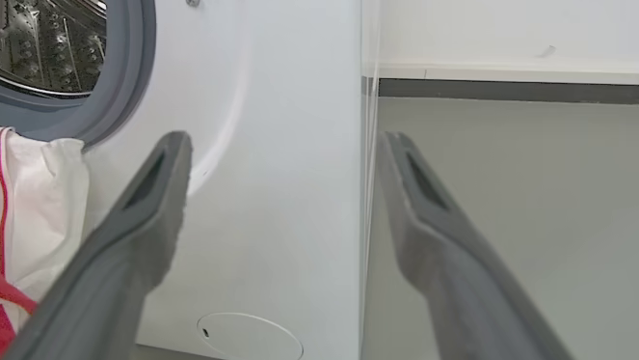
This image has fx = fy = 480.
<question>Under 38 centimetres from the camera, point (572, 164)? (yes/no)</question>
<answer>No.</answer>
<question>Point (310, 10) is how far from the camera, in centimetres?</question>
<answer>Around 24.9 centimetres.</answer>
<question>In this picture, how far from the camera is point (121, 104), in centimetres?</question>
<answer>33.9 centimetres or so.</answer>
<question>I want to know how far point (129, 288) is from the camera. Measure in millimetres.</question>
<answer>About 78 millimetres.</answer>
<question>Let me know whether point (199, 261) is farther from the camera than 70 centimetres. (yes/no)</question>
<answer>No.</answer>
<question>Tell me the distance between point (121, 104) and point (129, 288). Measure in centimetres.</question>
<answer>Best guess: 29.4 centimetres.</answer>
